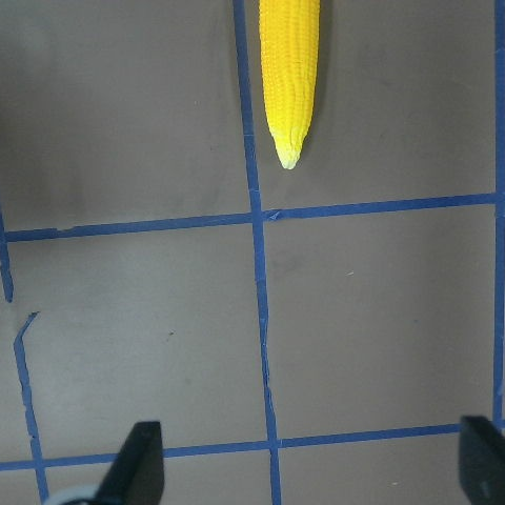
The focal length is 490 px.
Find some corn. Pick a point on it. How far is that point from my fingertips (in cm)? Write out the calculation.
Where the fingertips would meet: at (307, 430), depth ≈ 16.0 cm
Corn: at (288, 21), depth ≈ 39.1 cm
Forward = object depth - fingertip depth = 39.1 - 16.0 = 23.1 cm
Right of the fingertips ≈ 0.2 cm
Down from the fingertips ≈ -24.4 cm
Distance = √(forward² + right² + down²) = √(23.1² + 0.2² + (-24.4)²) = 33.6 cm
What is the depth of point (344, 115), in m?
0.449
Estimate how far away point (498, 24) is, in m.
0.438
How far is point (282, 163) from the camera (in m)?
0.433
